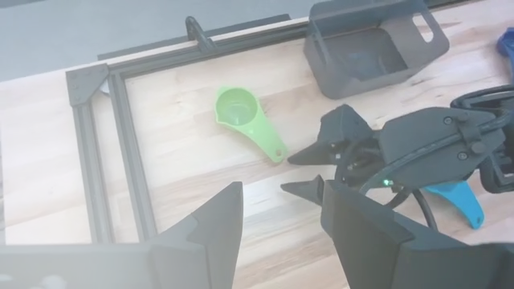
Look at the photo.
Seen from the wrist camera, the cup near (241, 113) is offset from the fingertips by 38mm to the left.
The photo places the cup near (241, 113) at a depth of 392mm.
